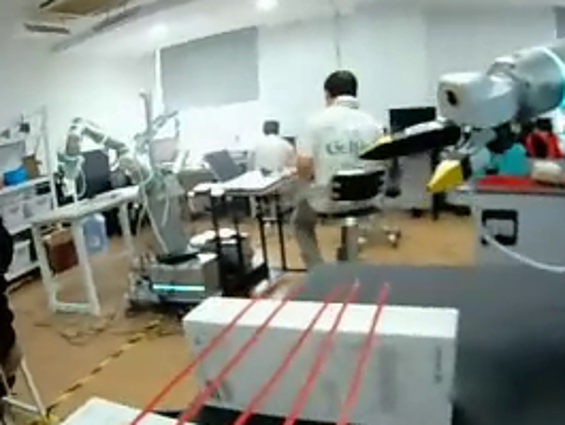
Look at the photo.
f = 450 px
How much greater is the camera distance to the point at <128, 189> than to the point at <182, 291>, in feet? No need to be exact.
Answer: 2
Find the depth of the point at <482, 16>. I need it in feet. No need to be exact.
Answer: 15
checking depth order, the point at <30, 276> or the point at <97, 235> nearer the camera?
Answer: point at <30, 276>
